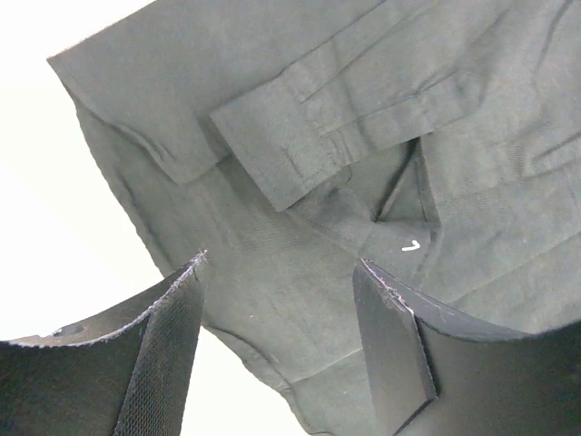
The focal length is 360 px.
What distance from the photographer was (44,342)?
6.0 cm

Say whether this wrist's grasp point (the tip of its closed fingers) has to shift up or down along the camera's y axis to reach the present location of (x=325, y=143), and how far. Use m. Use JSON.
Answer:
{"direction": "up", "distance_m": 0.067}

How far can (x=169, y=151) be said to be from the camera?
0.742 ft

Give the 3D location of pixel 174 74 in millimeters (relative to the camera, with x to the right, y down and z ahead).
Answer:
(-72, -89, 218)

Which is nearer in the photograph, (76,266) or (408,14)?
(408,14)

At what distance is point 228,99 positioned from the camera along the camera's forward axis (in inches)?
8.73

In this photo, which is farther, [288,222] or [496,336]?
[288,222]

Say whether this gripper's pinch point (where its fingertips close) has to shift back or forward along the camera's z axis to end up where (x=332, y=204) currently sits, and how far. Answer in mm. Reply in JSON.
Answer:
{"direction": "forward", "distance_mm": 89}

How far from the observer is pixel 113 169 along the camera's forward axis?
0.229 m

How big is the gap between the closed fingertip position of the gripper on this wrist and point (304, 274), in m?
0.101

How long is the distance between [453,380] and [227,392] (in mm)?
237

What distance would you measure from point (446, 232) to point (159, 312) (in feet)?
0.691

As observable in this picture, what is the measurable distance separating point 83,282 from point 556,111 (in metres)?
0.340

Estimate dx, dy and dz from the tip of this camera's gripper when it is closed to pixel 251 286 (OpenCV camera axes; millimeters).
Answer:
(-25, 28, 98)

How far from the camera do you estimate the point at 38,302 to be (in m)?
0.246

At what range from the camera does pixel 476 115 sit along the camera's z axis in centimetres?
23.2

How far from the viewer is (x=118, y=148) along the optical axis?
8.89 inches

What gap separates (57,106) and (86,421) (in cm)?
22.5

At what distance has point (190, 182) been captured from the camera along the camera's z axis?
0.759 ft

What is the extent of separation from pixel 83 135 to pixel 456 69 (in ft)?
0.799

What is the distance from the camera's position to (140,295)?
101mm

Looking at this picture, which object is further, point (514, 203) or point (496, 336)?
point (514, 203)

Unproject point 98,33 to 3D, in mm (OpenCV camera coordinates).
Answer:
(-117, -113, 214)

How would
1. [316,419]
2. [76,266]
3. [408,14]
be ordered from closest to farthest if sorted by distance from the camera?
1. [408,14]
2. [76,266]
3. [316,419]

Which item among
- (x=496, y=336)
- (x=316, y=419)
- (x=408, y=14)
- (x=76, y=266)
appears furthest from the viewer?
(x=316, y=419)

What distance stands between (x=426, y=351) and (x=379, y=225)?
0.161 metres

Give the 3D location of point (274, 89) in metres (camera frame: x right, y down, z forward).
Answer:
(-0.010, -0.081, 0.220)
